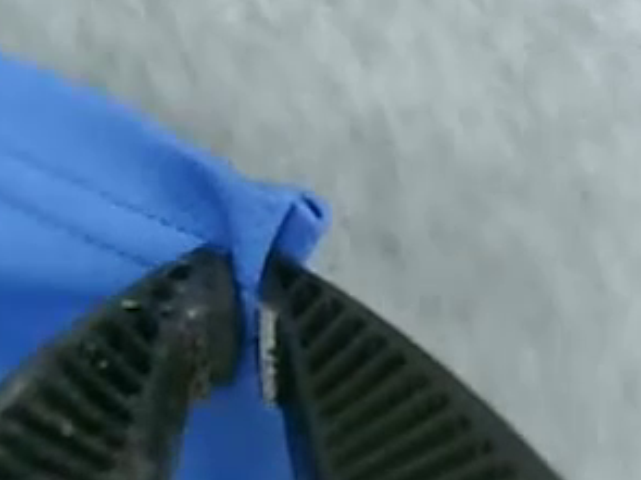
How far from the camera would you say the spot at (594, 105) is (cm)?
~30.2 cm

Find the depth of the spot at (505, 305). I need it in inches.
~11.7 in

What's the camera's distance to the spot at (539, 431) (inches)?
~12.1 in

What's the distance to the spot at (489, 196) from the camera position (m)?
~0.289 m

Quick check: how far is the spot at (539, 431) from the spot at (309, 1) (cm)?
~14.7 cm

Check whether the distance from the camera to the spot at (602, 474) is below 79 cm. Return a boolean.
True

